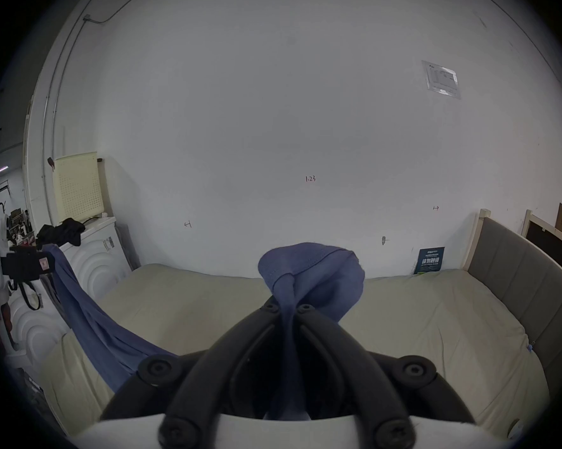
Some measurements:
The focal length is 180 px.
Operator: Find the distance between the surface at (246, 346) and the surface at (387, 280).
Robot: approx 34.3 inches
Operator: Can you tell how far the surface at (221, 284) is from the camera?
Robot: Estimated at 32.5 inches.
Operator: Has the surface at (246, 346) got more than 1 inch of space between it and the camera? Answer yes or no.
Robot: Yes
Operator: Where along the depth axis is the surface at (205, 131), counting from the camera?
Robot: Maybe 27.3 inches.
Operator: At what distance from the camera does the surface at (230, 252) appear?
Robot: It's 34.7 inches away.
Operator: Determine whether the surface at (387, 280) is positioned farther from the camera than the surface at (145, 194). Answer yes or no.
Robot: No
